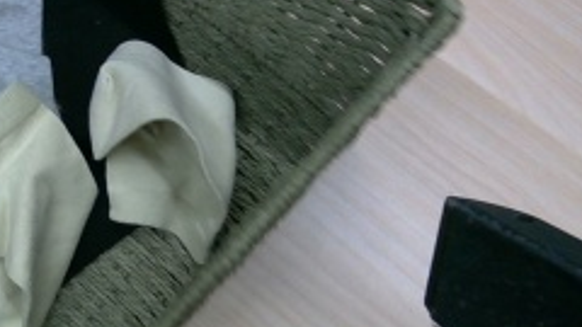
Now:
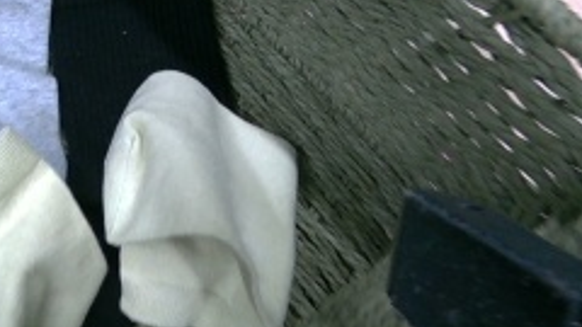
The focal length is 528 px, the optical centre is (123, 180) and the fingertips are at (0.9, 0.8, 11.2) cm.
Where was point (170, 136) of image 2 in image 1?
[134, 73]
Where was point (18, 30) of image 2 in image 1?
[18, 27]
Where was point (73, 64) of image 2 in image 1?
[61, 47]
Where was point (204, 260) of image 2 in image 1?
[170, 170]
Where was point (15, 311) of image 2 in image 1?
[28, 212]
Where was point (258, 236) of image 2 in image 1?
[206, 140]
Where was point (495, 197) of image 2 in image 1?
[363, 80]
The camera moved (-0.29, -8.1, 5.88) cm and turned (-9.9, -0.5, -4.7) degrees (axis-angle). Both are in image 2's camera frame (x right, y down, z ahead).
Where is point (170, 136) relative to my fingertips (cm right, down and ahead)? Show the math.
In image 1: (134, 73)
Lens distortion: small
Without the rotation = (134, 73) rotated by (9.9, 0.5, 4.7) degrees = (152, -25)
Parallax in y = -25 − 136 = -161 px
Pixels from centre = -25 − 180 = -205 px
Depth = (focal length × move down − pixels from centre × move ahead) / parallax = (528 × (-8.1) − (-205) × 5.88) / (-161) = (-4276.8 − (-1205.4)) / (-161) = -3071.4 / (-161) = 19.1 cm
Right of the camera = (x − centre x) × depth / focal length = (170 − 123) × 19.1 / 528 = 1.7 cm
Down from the camera = (y − centre y) × depth / focal length = (136 − 180) × 19.1 / 528 = -1.6 cm
Offset = (right, down, depth) − fingertips = (1.7, -1.6, 19.1) − (0.9, 0.8, 11.2) = (0.8, -2.4, 7.9) cm
Between the fingers? no
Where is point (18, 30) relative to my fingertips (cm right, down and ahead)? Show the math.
In image 1: (18, 27)
Lens distortion: small
Without the rotation = (18, 27) rotated by (9.9, 0.5, 4.7) degrees = (33, -87)
Parallax in y = -87 − 30 = -117 px
Pixels from centre = -87 − 180 = -267 px
Depth = (focal length × move down − pixels from centre × move ahead) / parallax = (528 × (-8.1) − (-267) × 5.88) / (-117) = (-4276.8 − (-1569.96)) / (-117) = -2706.84 / (-117) = 23.1 cm
Right of the camera = (x − centre x) × depth / focal length = (18 − 123) × 23.1 / 528 = -4.6 cm
Down from the camera = (y − centre y) × depth / focal length = (30 − 180) × 23.1 / 528 = -6.6 cm
Offset = (right, down, depth) − fingertips = (-4.6, -6.6, 23.1) − (0.9, 0.8, 11.2) = (-5.5, -7.4, 11.9) cm
Between the fingers? no
